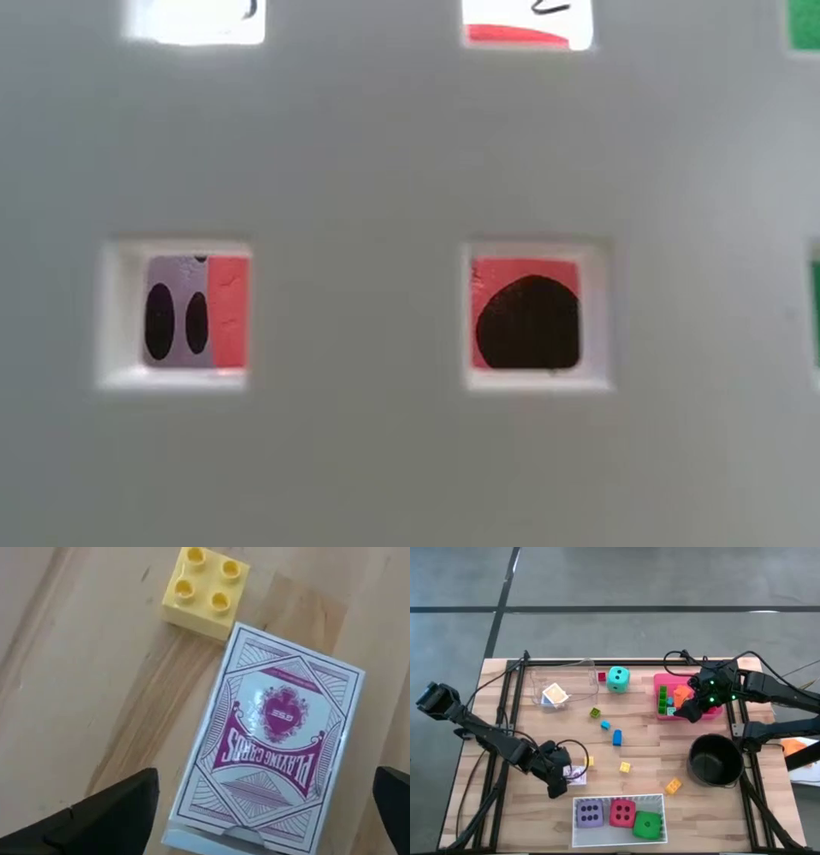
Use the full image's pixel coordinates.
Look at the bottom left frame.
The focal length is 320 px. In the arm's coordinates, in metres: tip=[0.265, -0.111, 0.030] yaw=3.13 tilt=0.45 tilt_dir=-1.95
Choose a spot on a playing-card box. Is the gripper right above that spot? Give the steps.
Playing-card box: pixel (269, 749)
Going straight down, the gripper lands at: (254, 773)
Error right in the image ≈ 0.007 m
Error up in the image ≈ 0.010 m
Image right, in the arm's axes = (cos(yaw), sin(yaw)) = (cos(3.13), sin(3.13)) = (-1.000, 0.012)
Image up, in the arm's axes = (-sin(yaw), cos(yaw)) = (-0.012, -1.000)
Move = error right × image right + error up × image up = 0.007 × (-1.000, 0.012) + 0.010 × (-0.012, -1.000) = (-0.007, -0.010) m
New position = tip + move = (0.265, -0.111) + (-0.007, -0.010) = (0.258, -0.121) m
Length of the move = √((-0.007)² + (-0.010)²) = 0.012 m
Lined up (within 0.02 m)? 0.012 < 0.02, so yes
